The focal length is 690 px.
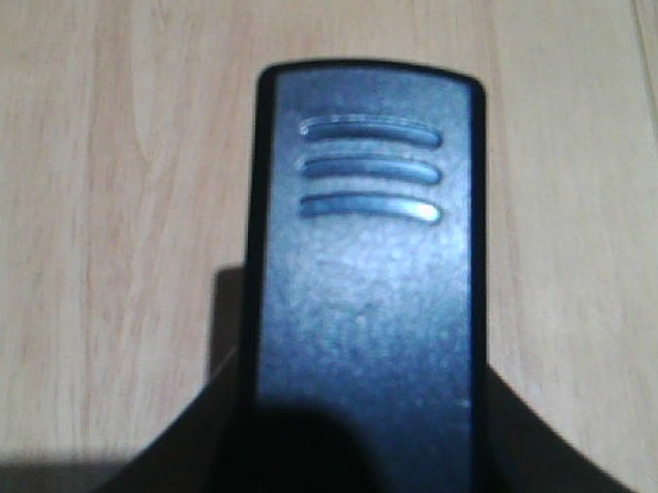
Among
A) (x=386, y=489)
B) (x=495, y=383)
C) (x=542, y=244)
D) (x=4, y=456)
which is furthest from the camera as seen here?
(x=542, y=244)

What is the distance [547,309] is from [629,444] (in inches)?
1.46

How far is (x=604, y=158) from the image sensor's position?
196 millimetres

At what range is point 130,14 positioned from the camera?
0.201 metres

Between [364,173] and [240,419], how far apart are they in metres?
0.032

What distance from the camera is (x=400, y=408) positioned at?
79 millimetres

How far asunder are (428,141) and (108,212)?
118 mm

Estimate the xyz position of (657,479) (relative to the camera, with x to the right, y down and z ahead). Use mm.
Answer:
(78, 56, 166)

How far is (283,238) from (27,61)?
0.145 metres

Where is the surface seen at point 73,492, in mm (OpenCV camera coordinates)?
(-56, 53, 156)

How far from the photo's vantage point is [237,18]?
0.204 m

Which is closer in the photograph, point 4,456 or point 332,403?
point 332,403

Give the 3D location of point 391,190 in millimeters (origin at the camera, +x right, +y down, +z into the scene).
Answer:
(7, -7, 82)

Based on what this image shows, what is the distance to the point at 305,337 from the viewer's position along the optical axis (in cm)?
7.9

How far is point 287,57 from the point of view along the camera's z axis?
0.657 feet

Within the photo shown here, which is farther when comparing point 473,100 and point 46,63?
point 46,63

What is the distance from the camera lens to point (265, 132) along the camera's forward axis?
8.4 cm

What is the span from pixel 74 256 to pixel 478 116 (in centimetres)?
12.3

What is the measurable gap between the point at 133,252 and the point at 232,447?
0.100 m

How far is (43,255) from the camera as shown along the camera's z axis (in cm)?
17.6

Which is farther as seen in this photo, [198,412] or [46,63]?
[46,63]

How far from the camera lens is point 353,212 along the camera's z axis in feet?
0.266

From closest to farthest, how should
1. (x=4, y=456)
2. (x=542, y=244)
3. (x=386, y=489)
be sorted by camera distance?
(x=386, y=489), (x=4, y=456), (x=542, y=244)
